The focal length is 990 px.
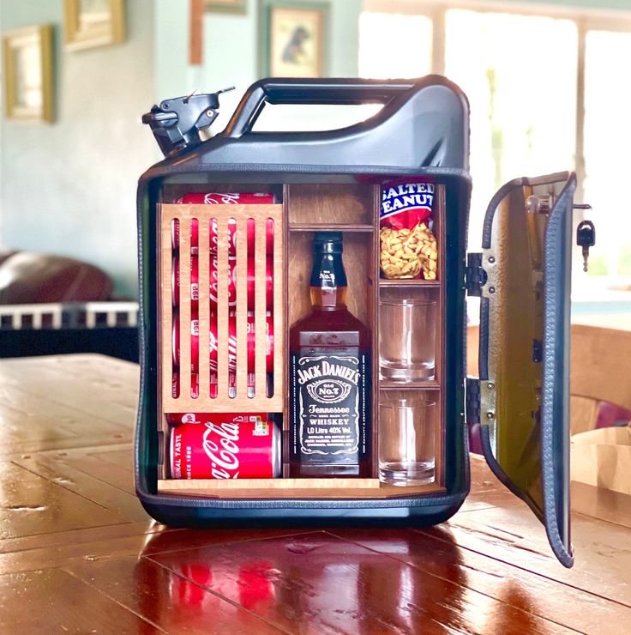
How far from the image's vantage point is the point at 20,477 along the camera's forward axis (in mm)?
989

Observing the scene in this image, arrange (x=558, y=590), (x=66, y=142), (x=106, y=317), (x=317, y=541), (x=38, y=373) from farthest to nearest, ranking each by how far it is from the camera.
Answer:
1. (x=66, y=142)
2. (x=106, y=317)
3. (x=38, y=373)
4. (x=317, y=541)
5. (x=558, y=590)

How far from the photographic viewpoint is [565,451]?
26.5 inches

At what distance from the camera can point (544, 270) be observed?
69 centimetres

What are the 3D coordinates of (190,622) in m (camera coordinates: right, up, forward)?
(-0.07, -0.18, 0.58)

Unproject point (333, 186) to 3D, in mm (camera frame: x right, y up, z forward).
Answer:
(15, 113, 859)

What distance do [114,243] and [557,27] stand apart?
297 cm

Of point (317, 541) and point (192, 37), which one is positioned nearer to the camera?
point (317, 541)

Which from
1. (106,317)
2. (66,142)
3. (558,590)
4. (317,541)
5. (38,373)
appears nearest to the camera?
(558,590)

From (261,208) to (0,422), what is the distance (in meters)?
0.68

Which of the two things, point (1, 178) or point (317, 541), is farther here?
point (1, 178)

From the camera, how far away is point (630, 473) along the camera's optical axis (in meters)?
0.92

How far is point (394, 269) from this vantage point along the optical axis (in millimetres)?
806

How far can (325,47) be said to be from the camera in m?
4.84

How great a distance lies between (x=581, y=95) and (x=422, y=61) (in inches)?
43.2

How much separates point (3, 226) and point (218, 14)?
7.27 feet

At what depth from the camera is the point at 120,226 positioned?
468 centimetres

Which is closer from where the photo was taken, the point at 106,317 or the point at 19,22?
the point at 106,317

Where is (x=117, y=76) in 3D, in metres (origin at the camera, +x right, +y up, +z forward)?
(-0.93, 1.12, 4.63)

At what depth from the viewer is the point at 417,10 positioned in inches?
217

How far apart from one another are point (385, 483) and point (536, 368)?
164 mm

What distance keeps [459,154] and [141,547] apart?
39 centimetres

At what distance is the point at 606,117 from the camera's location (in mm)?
6109
